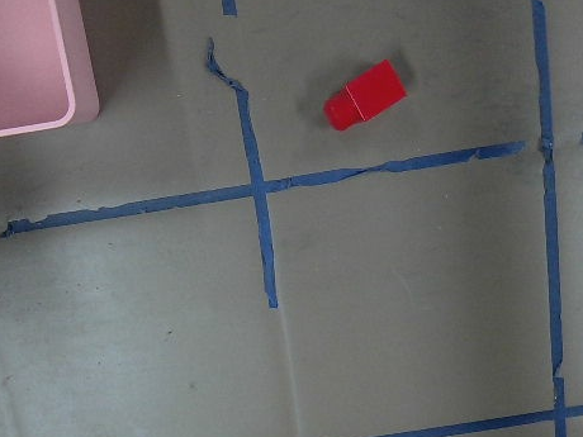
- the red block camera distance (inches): 17.2
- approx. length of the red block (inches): 2.4
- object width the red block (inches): 1.3
